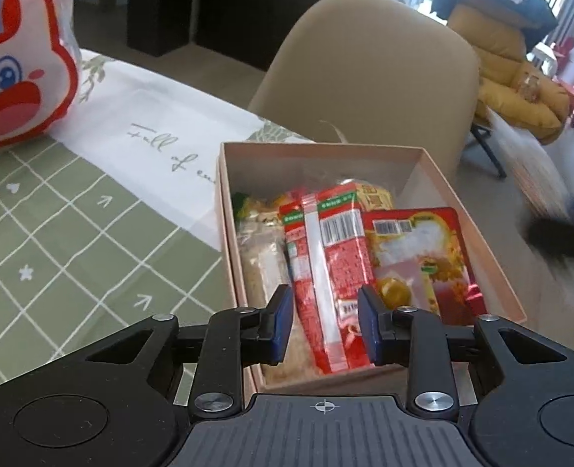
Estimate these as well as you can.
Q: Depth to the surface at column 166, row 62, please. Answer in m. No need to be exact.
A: 2.04 metres.
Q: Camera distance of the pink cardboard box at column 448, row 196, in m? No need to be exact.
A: 0.31 metres.
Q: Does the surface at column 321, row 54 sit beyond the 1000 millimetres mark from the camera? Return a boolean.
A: False
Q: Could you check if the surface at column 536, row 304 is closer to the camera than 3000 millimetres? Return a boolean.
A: True
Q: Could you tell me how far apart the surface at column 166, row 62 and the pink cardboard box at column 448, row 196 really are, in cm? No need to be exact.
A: 218 centimetres.
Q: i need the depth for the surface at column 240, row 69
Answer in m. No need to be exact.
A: 2.11 metres.
